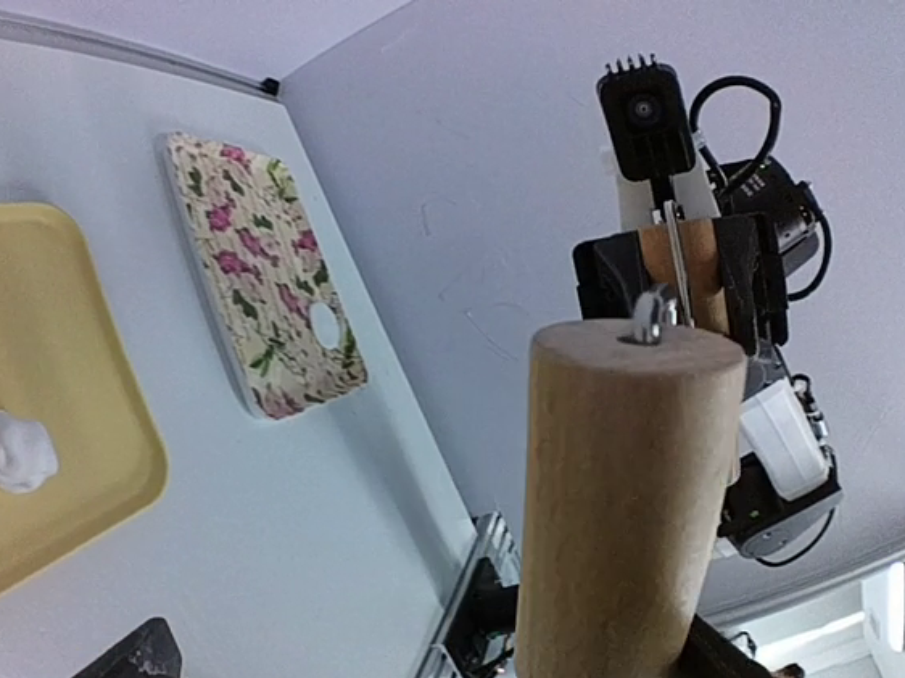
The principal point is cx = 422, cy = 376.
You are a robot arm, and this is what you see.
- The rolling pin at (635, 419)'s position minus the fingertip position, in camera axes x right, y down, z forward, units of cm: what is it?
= [2.5, -4.7, -3.3]
